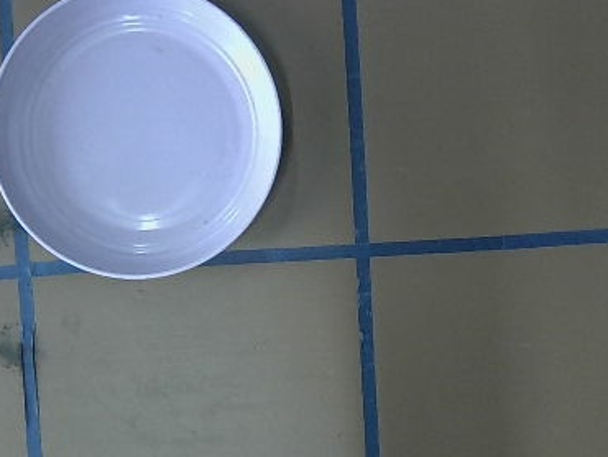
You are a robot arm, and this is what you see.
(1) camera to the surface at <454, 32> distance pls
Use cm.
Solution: 52.8
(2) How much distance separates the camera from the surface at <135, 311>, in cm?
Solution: 53.5
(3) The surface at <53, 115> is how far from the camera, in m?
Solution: 0.524
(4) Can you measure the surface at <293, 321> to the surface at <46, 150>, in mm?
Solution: 209
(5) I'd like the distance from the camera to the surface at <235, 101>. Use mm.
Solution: 525
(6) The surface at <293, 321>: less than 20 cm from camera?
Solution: No
